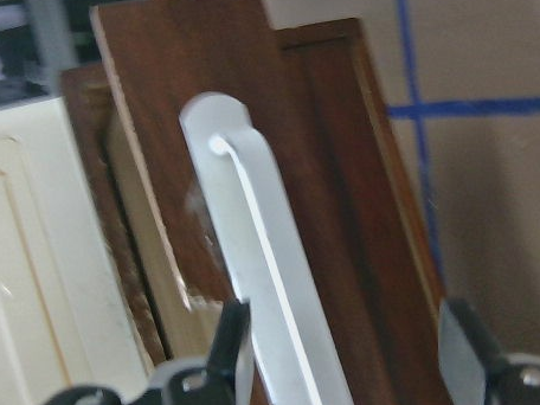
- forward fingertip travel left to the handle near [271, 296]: 6.8 cm
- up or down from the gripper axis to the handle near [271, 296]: down
